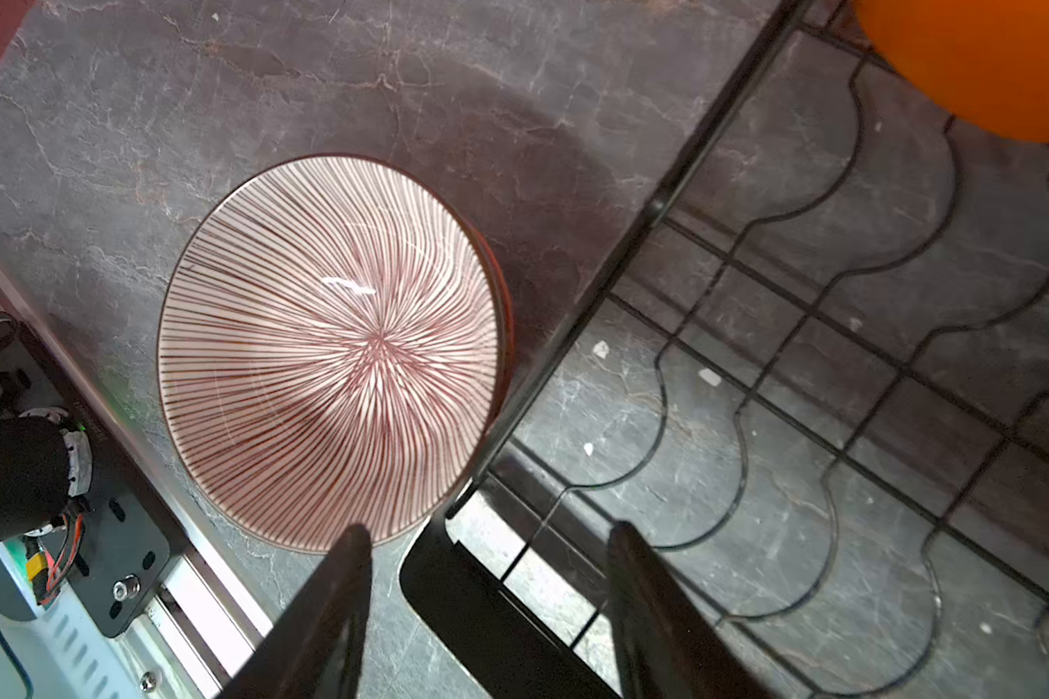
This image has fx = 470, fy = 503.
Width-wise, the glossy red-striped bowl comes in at 11.8 cm.
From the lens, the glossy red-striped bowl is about 19.0 cm away.
